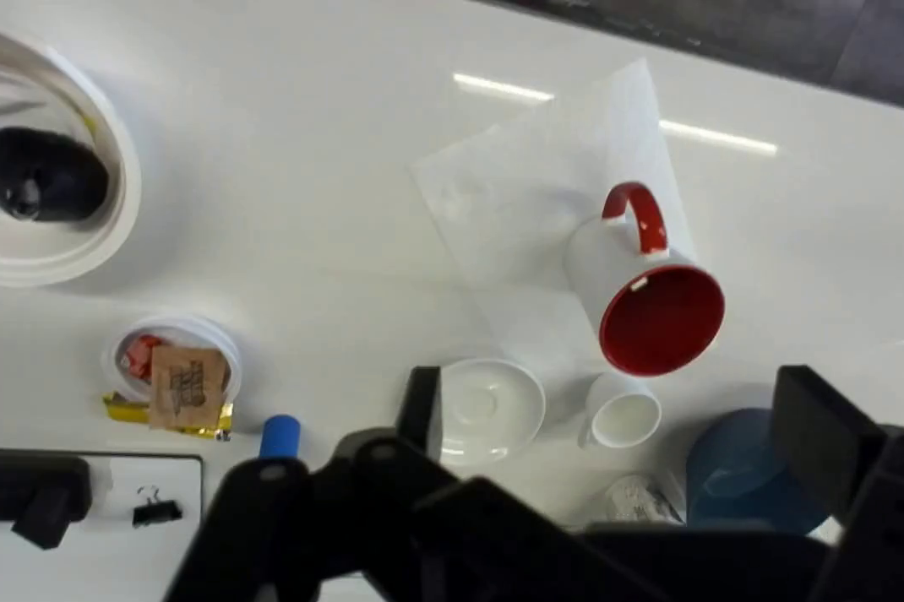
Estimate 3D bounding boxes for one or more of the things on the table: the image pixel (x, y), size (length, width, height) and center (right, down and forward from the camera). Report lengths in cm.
1. white bowl: [187, 331], [9.0, 6.8, 2.3], [-20.4, 3.9, 47.1] cm

